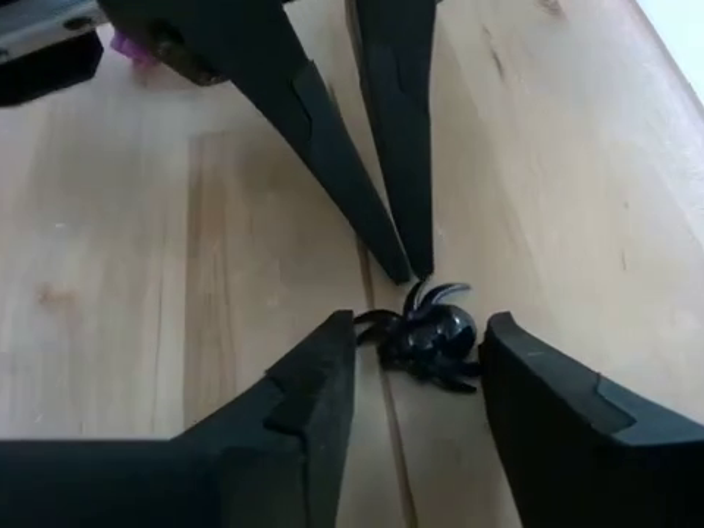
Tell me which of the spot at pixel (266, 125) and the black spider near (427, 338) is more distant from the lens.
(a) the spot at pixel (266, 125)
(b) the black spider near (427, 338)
a

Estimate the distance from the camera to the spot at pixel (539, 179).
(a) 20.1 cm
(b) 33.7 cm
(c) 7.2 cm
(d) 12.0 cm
d

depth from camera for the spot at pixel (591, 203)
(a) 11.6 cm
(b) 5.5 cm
a

